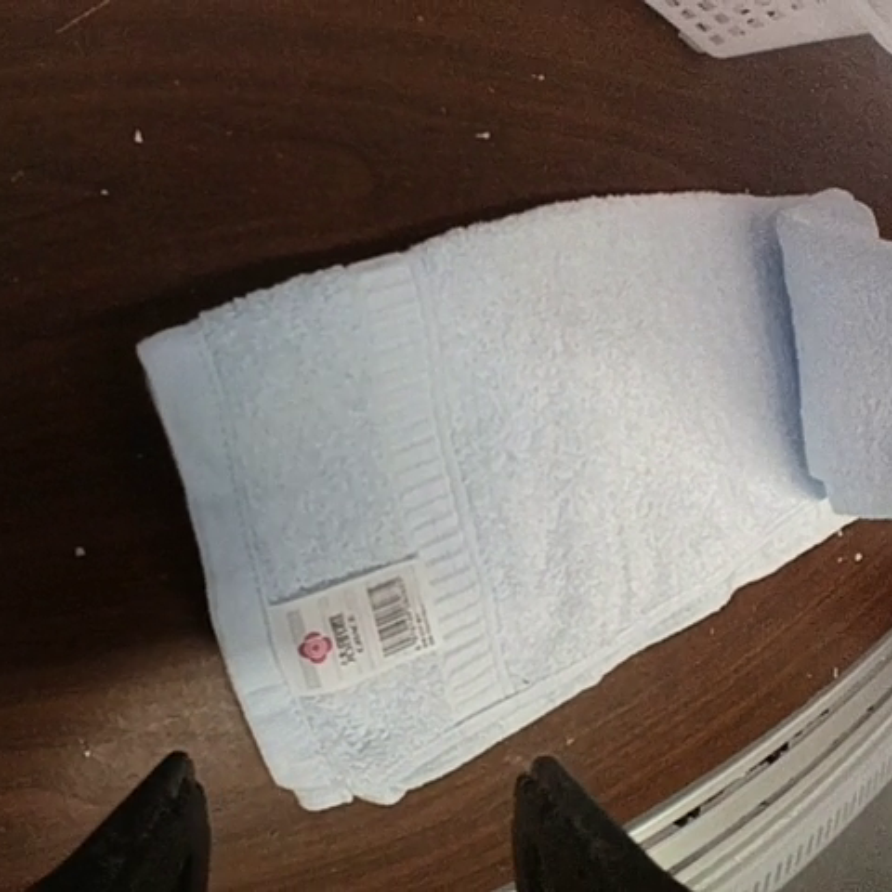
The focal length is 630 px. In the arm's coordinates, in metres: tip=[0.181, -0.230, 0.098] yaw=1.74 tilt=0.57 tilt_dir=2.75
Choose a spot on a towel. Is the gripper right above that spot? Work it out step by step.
Towel: at (484, 456)
Spot straight below the gripper: (267, 666)
Error right in the image ≈ 0.068 m
Error up in the image ≈ 0.061 m
Image right, in the arm's axes = (cos(yaw), sin(yaw)) = (cos(1.74), sin(1.74)) = (-0.168, 0.986)
Image up, in the arm's axes = (-sin(yaw), cos(yaw)) = (-0.986, -0.168)
Move = error right × image right + error up × image up = 0.068 × (-0.168, 0.986) + 0.061 × (-0.986, -0.168) = (-0.072, 0.057) m
New position = tip + move = (0.181, -0.230) + (-0.072, 0.057) = (0.109, -0.173) m
Distance to move = √((-0.072)² + 0.057²) = 0.092 m
Lined up (within 0.02 m)? 0.092 ≥ 0.02, so no
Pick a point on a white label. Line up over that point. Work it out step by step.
White label: at (348, 632)
Spot straight below the gripper: (267, 666)
Error right in the image ≈ 0.024 m
Error up in the image ≈ 0.009 m
Image right, in the arm's axes = (cos(yaw), sin(yaw)) = (cos(1.74), sin(1.74)) = (-0.168, 0.986)
Image up, in the arm's axes = (-sin(yaw), cos(yaw)) = (-0.986, -0.168)
Move = error right × image right + error up × image up = 0.024 × (-0.168, 0.986) + 0.009 × (-0.986, -0.168) = (-0.013, 0.022) m
New position = tip + move = (0.181, -0.230) + (-0.013, 0.022) = (0.168, -0.208) m
Distance to move = √((-0.013)² + 0.022²) = 0.026 m
Already lined up (within 0.02 m)? 0.026 ≥ 0.02, so no
